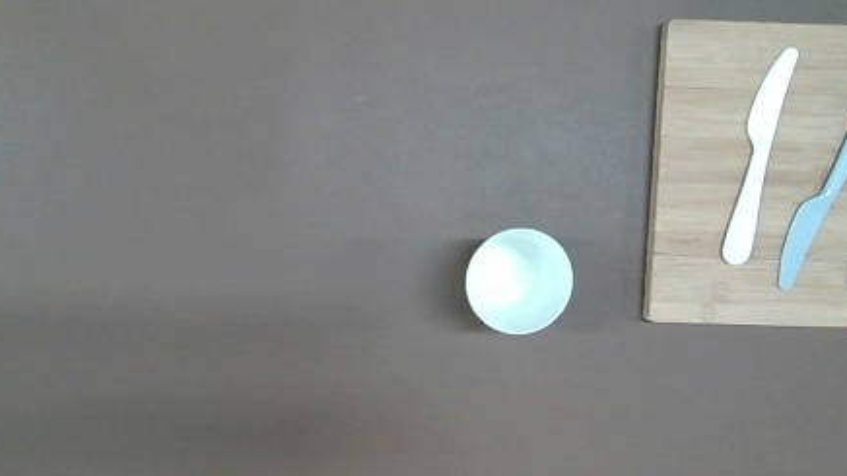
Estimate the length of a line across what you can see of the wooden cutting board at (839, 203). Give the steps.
Physical size ≈ 23.8 cm
Edge pixels: (836, 324), (845, 25)
Apparent size = √((845 − 836)² + (324 − 25)²) = 299 px
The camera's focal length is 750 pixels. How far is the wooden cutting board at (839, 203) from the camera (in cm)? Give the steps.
Distance from the camera = focal length × physical size ÷ apparent size = 750 × 23.8 ÷ 299 = 59.7 cm
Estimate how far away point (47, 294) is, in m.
0.615
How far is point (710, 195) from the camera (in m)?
0.601
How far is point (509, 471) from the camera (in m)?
0.641
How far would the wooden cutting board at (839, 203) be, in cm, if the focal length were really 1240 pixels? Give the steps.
Distance from the camera = focal length × physical size ÷ apparent size = 1240 × 23.8 ÷ 299 = 98.7 cm
